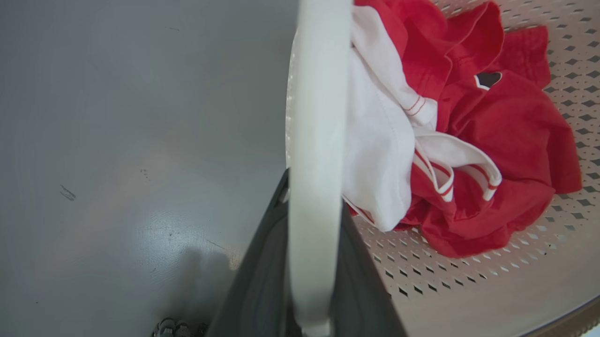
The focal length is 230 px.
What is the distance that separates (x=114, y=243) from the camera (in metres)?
0.320

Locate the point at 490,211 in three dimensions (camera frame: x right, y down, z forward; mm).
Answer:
(135, 35, 158)

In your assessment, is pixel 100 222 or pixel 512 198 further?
pixel 100 222

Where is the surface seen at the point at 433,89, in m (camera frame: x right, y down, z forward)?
(0.094, -0.051, 0.159)

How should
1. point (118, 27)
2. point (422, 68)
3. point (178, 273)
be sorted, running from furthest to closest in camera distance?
1. point (178, 273)
2. point (118, 27)
3. point (422, 68)

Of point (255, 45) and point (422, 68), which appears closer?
point (422, 68)

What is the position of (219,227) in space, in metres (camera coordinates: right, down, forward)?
(-0.129, 0.107, 0.369)

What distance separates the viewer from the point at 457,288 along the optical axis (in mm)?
164

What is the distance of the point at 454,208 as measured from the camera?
0.148 meters

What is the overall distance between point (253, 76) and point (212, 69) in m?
0.057

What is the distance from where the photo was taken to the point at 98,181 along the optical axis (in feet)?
0.981

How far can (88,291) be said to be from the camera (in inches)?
12.63

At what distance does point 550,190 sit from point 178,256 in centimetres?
44.7

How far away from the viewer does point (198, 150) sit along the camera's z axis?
0.334 metres

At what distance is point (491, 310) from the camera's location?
14.6 centimetres

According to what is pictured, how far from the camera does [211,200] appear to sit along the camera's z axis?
0.355 metres

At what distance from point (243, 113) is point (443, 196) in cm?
28.2

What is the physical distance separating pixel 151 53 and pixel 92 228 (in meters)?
0.254

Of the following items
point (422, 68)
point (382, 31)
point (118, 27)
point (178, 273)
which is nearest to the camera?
point (382, 31)

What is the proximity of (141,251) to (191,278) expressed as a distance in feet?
0.293

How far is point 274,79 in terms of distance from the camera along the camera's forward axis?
0.341 meters

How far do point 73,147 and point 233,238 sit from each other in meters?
0.253

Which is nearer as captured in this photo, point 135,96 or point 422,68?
point 422,68
